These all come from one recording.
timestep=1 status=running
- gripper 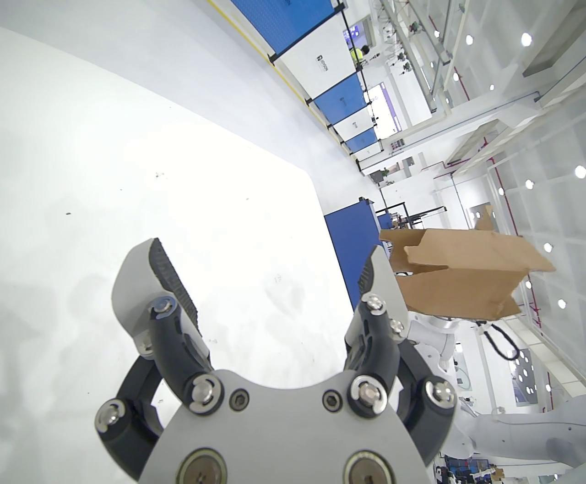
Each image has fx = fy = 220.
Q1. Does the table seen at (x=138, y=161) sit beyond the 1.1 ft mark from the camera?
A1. No

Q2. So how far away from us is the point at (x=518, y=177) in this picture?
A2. Roughly 18.4 ft

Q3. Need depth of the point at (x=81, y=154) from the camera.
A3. Roughly 0.6 ft

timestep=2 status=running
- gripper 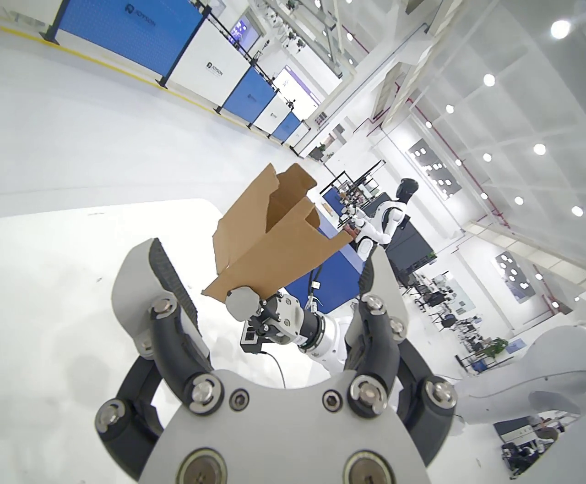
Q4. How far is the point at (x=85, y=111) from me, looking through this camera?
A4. Roughly 5.1 ft

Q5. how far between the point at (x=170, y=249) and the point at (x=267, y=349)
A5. Roughly 1.1 ft

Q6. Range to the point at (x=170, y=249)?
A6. Roughly 1.6 ft

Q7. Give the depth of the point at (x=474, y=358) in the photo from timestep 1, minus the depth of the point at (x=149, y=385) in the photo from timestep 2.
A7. 19.0 ft

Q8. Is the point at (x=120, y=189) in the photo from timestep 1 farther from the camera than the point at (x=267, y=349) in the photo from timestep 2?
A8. No

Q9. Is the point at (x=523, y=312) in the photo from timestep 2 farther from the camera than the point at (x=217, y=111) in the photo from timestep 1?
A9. Yes

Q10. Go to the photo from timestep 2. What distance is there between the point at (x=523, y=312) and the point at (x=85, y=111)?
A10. Roughly 31.5 ft

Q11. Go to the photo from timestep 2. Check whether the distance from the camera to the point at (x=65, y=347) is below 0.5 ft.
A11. No

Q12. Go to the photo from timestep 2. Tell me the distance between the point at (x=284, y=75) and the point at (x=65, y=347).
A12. Roughly 23.2 ft

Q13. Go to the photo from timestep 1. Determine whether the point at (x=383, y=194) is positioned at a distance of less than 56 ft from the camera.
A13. Yes

